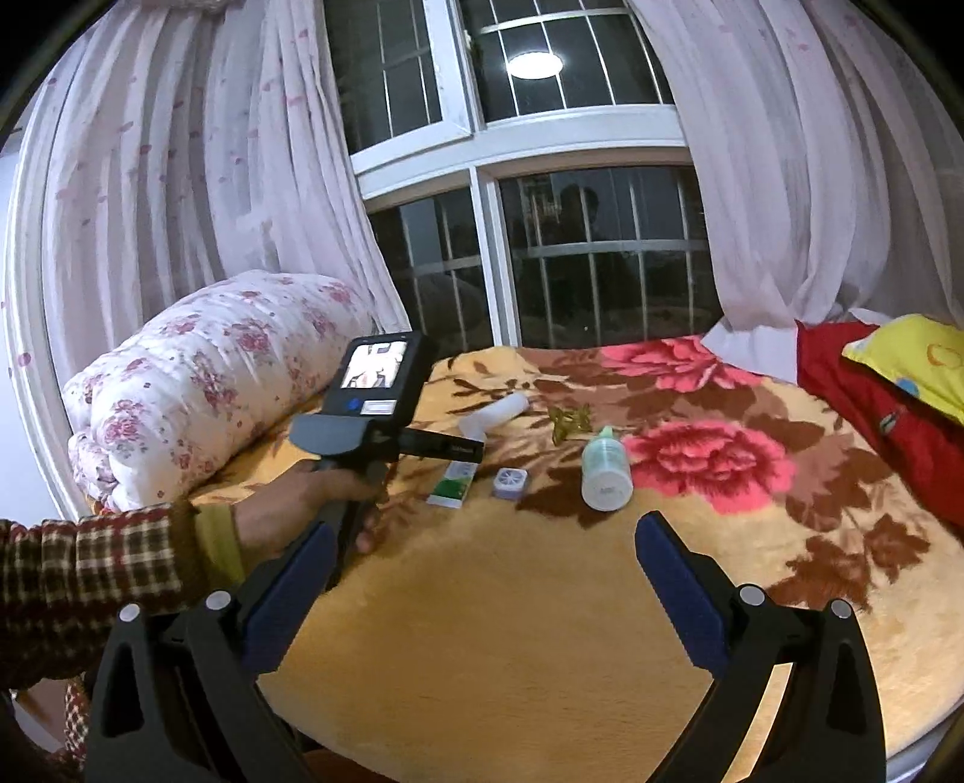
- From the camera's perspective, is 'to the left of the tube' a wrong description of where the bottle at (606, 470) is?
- Yes.
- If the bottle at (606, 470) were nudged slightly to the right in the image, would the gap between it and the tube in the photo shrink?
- No.
